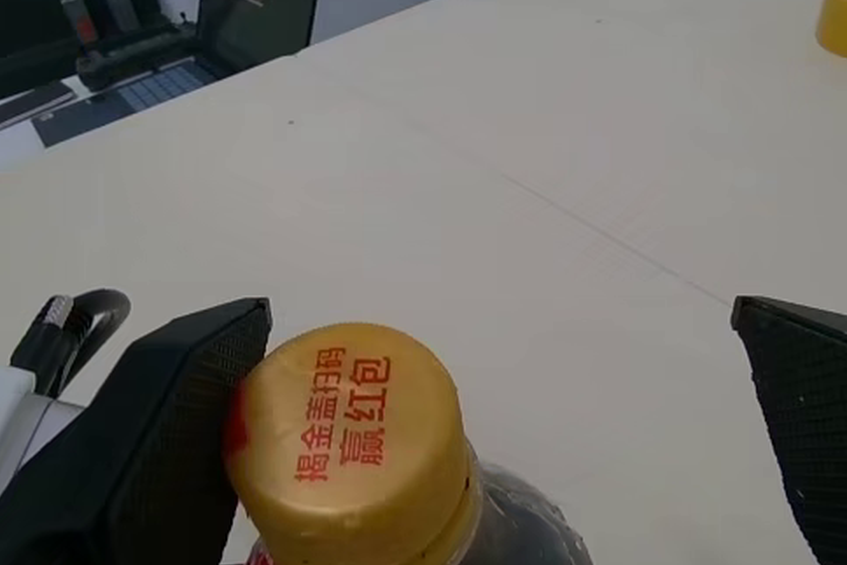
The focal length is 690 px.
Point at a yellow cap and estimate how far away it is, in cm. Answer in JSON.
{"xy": [345, 446], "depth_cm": 7.9}
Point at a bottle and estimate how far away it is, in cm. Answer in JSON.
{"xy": [403, 558], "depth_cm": 7.9}
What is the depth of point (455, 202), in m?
0.41
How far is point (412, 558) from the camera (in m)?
0.08
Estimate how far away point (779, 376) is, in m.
0.09
